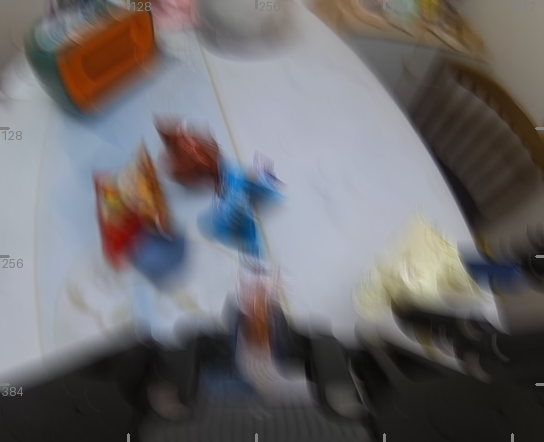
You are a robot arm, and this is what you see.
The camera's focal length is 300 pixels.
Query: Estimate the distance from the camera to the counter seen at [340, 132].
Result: About 446 millimetres
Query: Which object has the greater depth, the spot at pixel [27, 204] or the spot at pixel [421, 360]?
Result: The spot at pixel [27, 204]
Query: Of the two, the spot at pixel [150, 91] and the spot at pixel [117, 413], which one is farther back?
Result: The spot at pixel [150, 91]
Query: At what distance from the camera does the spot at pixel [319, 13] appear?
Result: About 654 millimetres
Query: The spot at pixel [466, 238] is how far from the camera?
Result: About 387 millimetres
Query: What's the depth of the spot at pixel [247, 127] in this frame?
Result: About 429 millimetres
